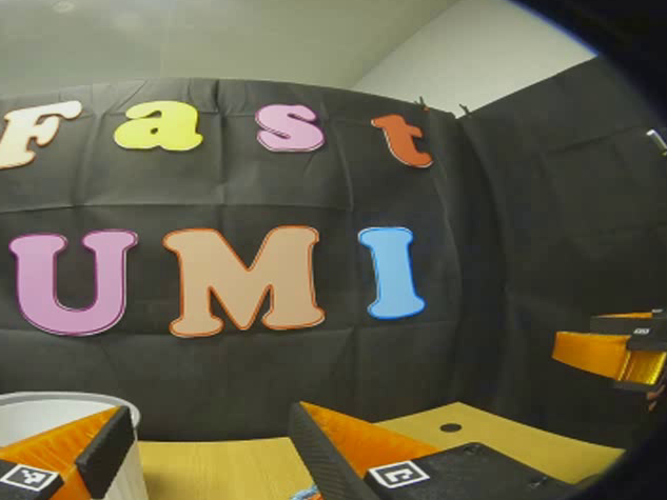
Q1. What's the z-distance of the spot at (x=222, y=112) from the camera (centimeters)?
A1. 73.5cm, roughly.

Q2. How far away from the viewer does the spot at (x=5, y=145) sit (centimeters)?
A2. I'd estimate 46.9cm.

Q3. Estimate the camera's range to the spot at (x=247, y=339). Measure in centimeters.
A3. Approximately 65.9cm.

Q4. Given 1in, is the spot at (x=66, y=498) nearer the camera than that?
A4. No.

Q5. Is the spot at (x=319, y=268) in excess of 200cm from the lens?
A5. No.

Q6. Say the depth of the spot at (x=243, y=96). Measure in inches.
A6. The spot at (x=243, y=96) sits about 30.6in away.

